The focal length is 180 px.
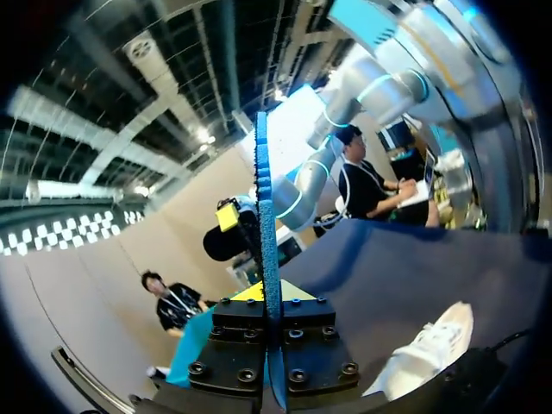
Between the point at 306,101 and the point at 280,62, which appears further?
the point at 280,62

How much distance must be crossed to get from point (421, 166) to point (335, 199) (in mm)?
1333

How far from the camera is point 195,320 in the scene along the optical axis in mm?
623

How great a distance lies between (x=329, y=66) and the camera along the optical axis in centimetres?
477.9

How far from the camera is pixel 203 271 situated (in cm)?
248.8

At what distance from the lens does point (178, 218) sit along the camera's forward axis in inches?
94.42

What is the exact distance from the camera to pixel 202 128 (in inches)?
212.81

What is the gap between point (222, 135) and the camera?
6.271m

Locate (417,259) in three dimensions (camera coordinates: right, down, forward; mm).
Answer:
(422, 140, 399)

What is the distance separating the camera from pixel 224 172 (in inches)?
90.50

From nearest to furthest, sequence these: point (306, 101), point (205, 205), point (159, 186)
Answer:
point (306, 101), point (205, 205), point (159, 186)

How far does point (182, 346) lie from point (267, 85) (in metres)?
6.815

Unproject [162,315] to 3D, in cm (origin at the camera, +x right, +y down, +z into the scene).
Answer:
(-104.4, 97.3, 127.0)

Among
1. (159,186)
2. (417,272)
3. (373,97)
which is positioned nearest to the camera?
(373,97)

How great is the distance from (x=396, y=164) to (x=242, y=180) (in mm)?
2138

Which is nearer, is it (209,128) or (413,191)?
(413,191)

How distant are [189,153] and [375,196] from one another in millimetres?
6576

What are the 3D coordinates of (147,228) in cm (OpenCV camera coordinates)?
(-180.3, 24.9, 213.3)

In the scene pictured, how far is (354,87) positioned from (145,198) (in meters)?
7.917

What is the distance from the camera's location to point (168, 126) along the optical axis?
4.311 m

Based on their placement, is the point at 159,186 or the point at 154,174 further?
the point at 159,186

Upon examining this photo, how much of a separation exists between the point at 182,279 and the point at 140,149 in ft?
13.380

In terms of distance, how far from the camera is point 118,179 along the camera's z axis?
433.3 centimetres
